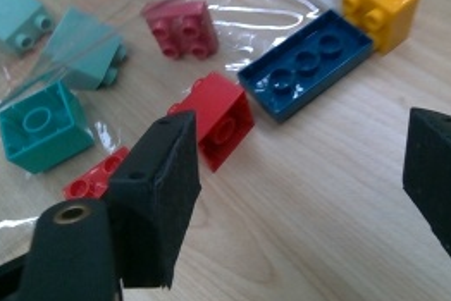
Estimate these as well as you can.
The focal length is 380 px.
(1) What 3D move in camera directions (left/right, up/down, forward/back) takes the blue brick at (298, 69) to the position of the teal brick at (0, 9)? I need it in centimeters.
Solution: Left by 16.7cm, up by 3.8cm, forward by 2.9cm
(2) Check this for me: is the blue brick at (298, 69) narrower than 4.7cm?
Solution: Yes
